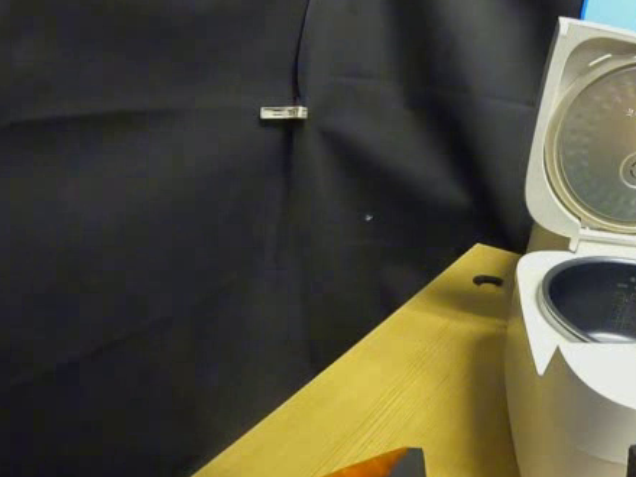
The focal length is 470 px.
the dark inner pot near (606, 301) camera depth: 41.3 cm.
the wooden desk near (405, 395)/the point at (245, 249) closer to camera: The wooden desk near (405, 395).
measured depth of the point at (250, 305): 98.7 cm.
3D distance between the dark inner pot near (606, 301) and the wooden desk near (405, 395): 24.5 cm.
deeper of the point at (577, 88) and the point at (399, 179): The point at (399, 179).
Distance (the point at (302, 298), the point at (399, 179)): 37.7 cm.
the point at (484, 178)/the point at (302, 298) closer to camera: The point at (484, 178).
